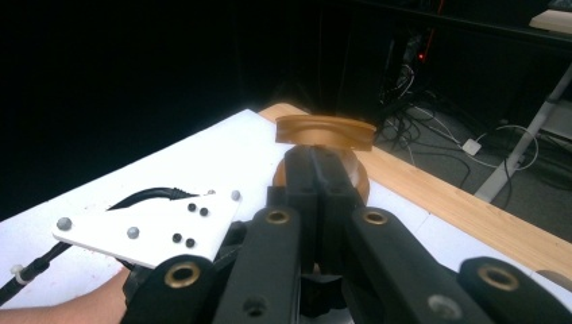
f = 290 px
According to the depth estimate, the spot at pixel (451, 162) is 1.53 meters from the camera.
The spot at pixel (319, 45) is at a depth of 1.42 meters.
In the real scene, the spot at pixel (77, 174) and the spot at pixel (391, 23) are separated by 1.41 meters, point to point.
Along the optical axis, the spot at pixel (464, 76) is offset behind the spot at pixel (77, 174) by 0.73 meters.
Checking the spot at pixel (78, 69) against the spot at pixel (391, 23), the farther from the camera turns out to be the spot at pixel (391, 23).
